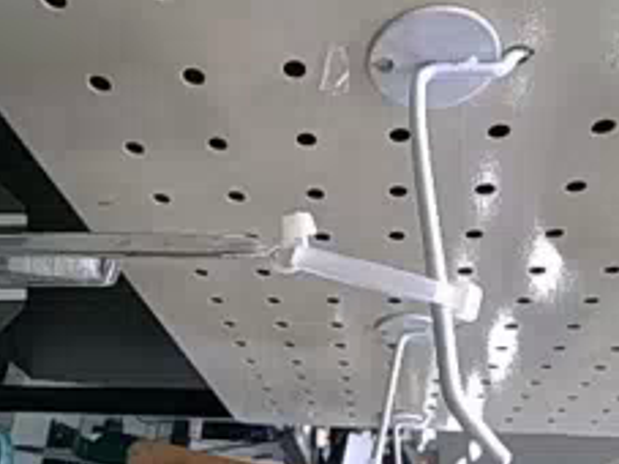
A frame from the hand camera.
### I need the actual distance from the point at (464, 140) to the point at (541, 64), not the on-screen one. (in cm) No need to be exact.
About 3cm, straight-line.

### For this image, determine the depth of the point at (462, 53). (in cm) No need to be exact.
The depth is 16cm.

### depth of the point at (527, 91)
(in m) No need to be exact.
The point at (527, 91) sits about 0.17m away.

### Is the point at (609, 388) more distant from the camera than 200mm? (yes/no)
yes

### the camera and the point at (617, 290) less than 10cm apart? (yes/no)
no

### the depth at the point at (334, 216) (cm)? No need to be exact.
Its depth is about 23cm.

